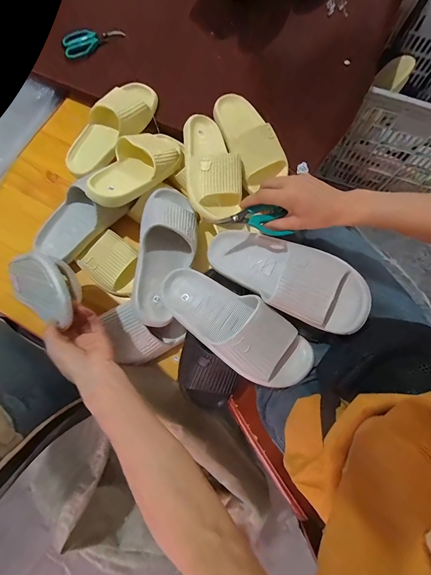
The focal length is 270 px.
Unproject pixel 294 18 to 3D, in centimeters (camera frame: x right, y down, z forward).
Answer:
(20.4, -69.3, 70.5)

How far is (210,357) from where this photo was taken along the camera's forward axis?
472mm

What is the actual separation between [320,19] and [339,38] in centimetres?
6.7

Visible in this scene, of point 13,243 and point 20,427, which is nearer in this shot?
point 20,427

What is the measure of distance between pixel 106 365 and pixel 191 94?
3.809 feet

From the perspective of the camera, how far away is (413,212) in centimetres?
33.8

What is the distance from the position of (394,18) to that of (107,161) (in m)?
1.158

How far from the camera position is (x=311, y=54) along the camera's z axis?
75.2 cm

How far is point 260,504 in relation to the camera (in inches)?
23.60

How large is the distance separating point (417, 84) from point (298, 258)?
51.99 inches

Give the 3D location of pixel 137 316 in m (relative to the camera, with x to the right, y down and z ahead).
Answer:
(-0.133, 0.049, 0.467)

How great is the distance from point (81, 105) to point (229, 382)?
2.489 ft

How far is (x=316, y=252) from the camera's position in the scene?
0.429 meters

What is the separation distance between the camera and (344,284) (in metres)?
0.408

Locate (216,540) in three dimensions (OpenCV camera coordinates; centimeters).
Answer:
(0.1, 22.7, 24.5)

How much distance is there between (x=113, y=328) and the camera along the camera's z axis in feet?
1.651

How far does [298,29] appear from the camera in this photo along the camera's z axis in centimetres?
71.3

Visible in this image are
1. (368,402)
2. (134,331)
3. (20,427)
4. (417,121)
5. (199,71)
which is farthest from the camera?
(199,71)

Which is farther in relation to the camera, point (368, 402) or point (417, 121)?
point (417, 121)

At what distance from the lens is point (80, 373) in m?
0.330

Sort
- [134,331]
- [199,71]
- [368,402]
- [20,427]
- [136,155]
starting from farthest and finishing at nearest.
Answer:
[199,71]
[136,155]
[134,331]
[368,402]
[20,427]

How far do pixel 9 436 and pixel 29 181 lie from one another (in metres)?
0.604

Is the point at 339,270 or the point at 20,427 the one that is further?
the point at 339,270
